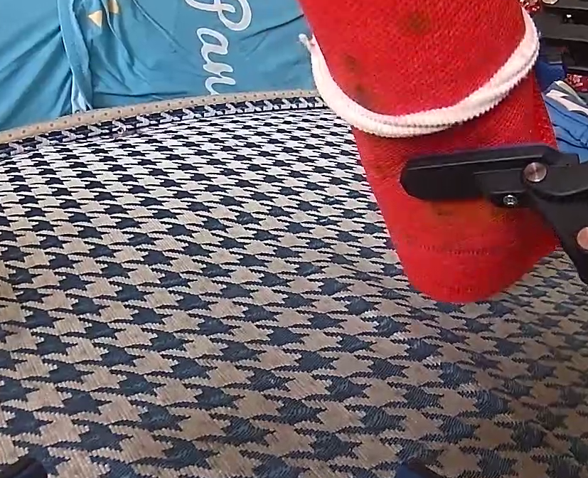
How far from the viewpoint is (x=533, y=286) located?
32.8 cm

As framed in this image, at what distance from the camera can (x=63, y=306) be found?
0.249 meters

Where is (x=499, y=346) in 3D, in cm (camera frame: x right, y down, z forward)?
(10.9, 5.2, 25.9)

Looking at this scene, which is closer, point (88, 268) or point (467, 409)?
point (467, 409)

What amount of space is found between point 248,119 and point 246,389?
388 mm

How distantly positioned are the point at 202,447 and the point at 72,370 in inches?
2.88

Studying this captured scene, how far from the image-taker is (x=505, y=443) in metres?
0.198

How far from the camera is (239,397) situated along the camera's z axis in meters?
0.208

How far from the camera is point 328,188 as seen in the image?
0.419 metres

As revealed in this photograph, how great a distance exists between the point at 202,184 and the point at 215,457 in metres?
0.247

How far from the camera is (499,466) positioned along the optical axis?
0.612ft

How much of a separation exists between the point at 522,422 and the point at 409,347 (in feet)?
0.219

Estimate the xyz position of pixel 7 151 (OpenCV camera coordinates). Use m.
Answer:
(-0.253, -0.090, 0.425)

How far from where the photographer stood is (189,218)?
0.341m

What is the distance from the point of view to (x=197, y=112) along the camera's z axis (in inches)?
21.21

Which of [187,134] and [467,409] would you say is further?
[187,134]

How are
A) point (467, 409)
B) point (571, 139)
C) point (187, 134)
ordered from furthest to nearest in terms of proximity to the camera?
point (571, 139) > point (187, 134) > point (467, 409)

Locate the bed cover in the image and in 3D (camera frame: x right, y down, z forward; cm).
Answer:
[143, 310], at (-7.5, 3.5, 25.4)
